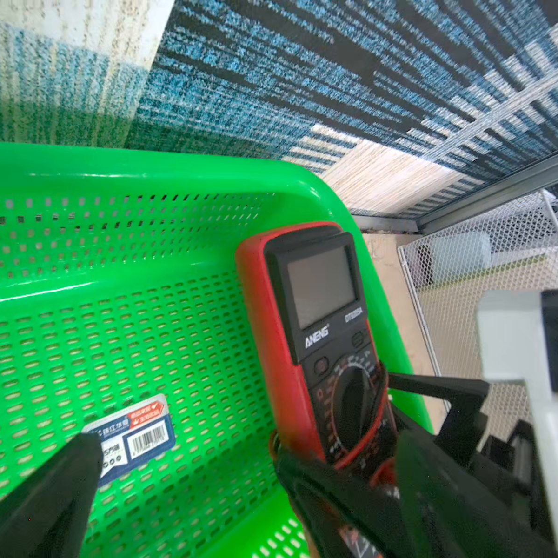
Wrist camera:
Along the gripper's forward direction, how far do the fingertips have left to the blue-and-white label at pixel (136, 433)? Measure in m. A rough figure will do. 0.07
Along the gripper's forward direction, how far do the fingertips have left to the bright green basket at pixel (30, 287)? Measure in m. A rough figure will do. 0.10
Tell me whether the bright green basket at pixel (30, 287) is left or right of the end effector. left
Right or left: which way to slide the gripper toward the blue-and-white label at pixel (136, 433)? left
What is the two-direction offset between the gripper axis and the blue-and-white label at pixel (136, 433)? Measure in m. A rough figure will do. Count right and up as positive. -0.07, -0.09
